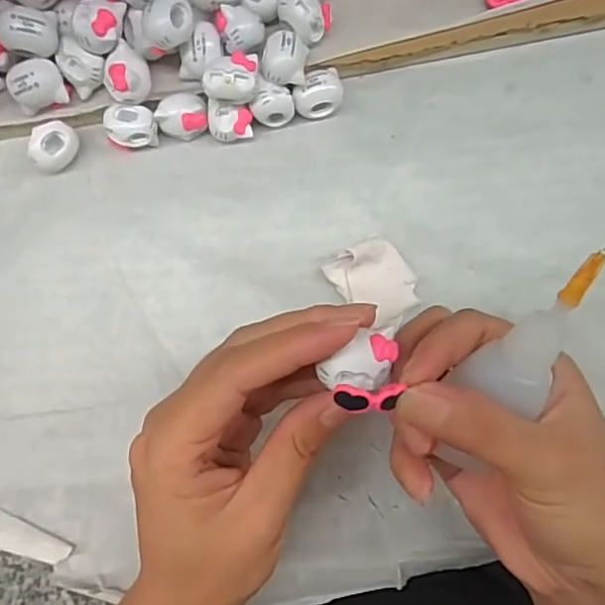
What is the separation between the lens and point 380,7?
284 millimetres

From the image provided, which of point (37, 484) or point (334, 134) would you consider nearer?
point (37, 484)

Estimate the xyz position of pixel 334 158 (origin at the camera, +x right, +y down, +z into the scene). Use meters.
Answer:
(0.016, -0.073, 0.286)

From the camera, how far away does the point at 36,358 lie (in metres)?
0.264

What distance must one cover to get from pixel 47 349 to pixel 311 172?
154 mm

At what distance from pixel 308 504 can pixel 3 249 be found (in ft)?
0.628

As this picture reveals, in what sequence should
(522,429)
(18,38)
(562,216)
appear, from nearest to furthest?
(522,429), (18,38), (562,216)

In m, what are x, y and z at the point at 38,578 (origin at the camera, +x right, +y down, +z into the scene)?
(-0.117, 0.123, 0.250)

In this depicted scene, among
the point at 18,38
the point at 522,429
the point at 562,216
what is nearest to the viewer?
the point at 522,429

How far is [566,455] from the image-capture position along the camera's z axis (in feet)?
0.579

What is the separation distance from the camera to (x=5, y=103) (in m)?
0.273

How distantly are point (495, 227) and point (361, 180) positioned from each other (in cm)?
7.0

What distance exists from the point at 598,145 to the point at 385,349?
0.636ft

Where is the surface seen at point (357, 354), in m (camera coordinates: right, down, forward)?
(0.017, 0.016, 0.175)

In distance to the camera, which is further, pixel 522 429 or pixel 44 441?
pixel 44 441

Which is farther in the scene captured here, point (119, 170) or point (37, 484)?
point (119, 170)

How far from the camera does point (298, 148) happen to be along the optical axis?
28.7 cm

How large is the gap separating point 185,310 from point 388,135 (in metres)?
0.135

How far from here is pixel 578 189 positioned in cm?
28.2

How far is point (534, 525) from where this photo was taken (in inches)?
7.13

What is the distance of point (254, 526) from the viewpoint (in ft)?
0.581

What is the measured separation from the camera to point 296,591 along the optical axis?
24.6 centimetres

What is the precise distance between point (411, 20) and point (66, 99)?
17.4 centimetres
